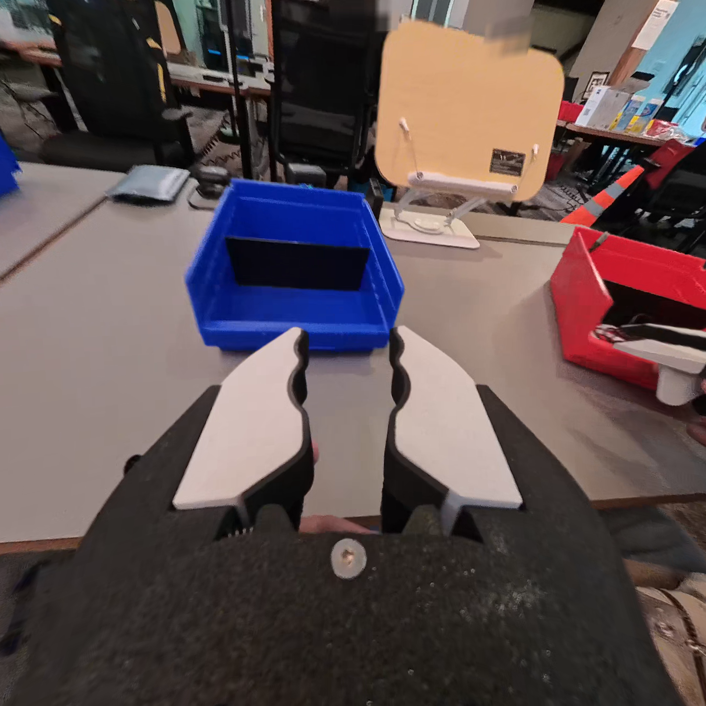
Nearer to camera: the red bin at (580, 302), or the orange cone at (603, 198)?
Answer:
red bin
Nearer to camera: the grey table at (95, 324), or the white stand at (466, 114)?
Answer:
grey table
Nearer to camera: the spot at pixel (74, 232), or the grey pouch at (150, 183)?
Answer:
spot at pixel (74, 232)
Nearer to camera: the spot at pixel (659, 206), or the blue bin at (294, 305)?
Answer:
blue bin at (294, 305)
Nearer to camera: the spot at pixel (630, 246), or the black divider at (298, 263)?
Answer:
black divider at (298, 263)
Nearer to camera: the spot at pixel (418, 168), or the spot at pixel (200, 105)?
Answer:
spot at pixel (418, 168)
Depth to the spot at pixel (36, 54), please. Use cm. Just the number.
Answer:
165.1
